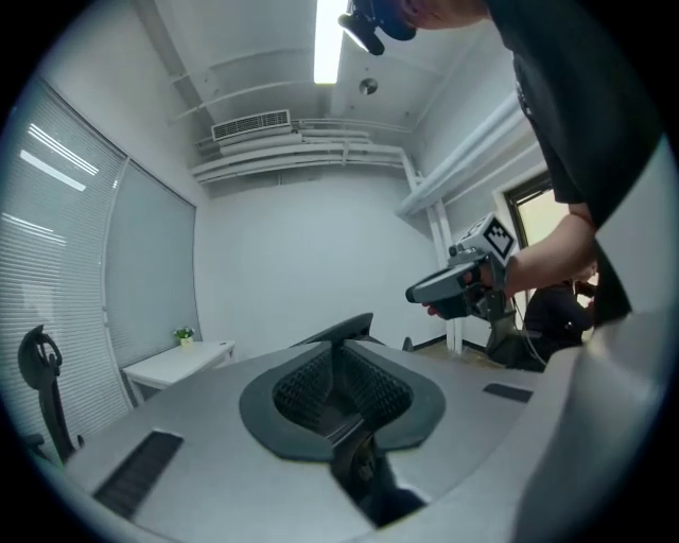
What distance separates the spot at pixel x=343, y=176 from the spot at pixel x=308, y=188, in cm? 56.4 centimetres.
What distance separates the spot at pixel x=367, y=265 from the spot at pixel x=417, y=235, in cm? 99.4 centimetres.
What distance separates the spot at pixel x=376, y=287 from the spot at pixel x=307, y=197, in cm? 158.3 centimetres.
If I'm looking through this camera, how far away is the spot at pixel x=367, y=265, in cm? 217.7 centimetres.
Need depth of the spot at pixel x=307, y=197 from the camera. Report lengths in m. 2.097 metres.
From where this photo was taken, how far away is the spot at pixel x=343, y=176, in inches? 86.9 inches.
